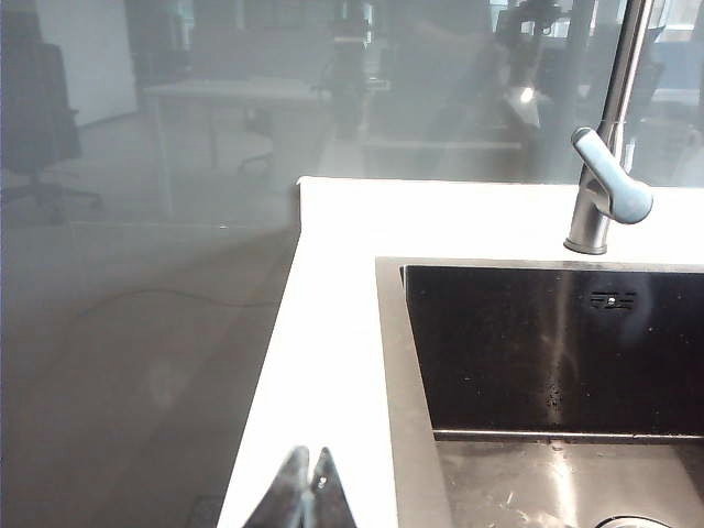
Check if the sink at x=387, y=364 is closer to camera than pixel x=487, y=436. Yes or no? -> Yes.
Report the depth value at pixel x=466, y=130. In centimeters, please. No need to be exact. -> 60
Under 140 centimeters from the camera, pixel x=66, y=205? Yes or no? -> Yes.
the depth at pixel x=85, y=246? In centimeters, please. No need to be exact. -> 64
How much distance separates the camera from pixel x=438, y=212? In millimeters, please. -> 622
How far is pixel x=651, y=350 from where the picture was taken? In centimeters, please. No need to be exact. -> 54
